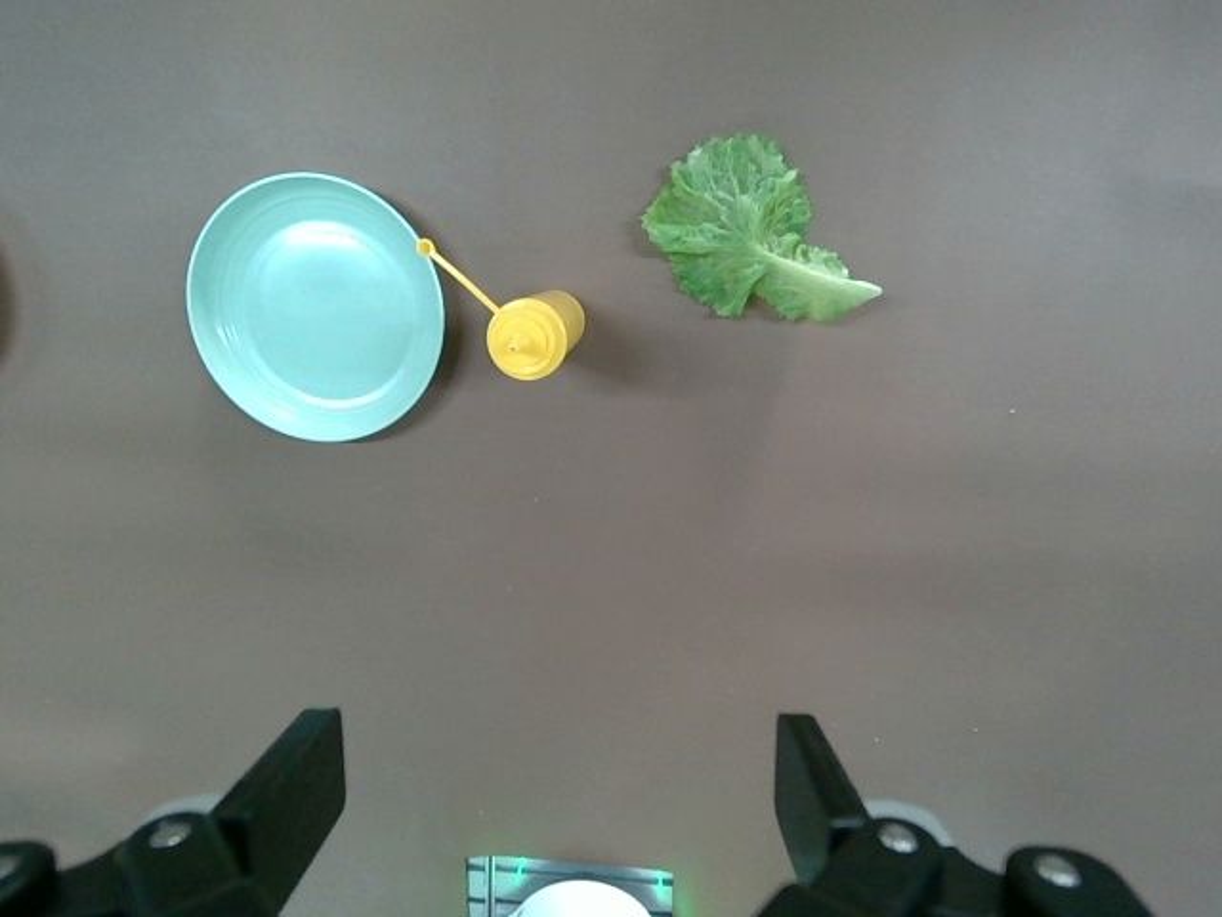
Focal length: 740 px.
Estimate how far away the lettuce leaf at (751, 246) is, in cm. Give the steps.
Real size ≈ 14.2 cm
Edge pixels: (688, 158), (802, 318)
Size in pixels = sqrt((802 - 688)^2 + (318 - 158)^2) = 196 px
Distance = focal length * real size / size in pixels = 740 * 14.2 / 196 = 53.6 cm
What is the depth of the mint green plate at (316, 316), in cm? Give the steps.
Real size ≈ 19.8 cm
Edge pixels: (316, 174), (316, 440)
Size in pixels = 440 - 174 = 266 px
Distance = focal length * real size / size in pixels = 740 * 19.8 / 266 = 55.1 cm
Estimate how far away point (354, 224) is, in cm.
55.1
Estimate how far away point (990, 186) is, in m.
0.528
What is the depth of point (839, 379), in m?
0.569
